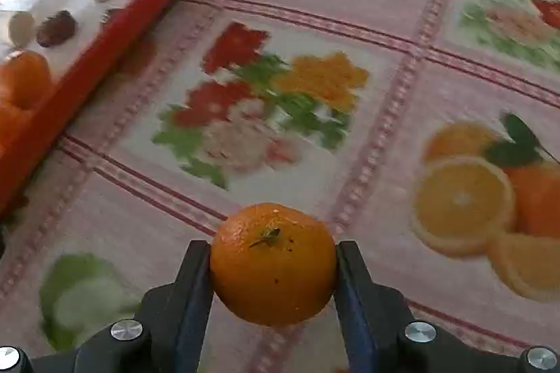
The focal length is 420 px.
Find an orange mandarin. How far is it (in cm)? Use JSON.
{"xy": [273, 263], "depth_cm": 9.9}
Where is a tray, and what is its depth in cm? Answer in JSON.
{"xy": [109, 61], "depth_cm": 21.3}
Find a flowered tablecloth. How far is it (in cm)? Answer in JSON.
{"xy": [508, 20], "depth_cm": 20.1}
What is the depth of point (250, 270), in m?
0.100
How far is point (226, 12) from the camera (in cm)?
23.8
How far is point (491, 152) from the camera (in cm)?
16.3
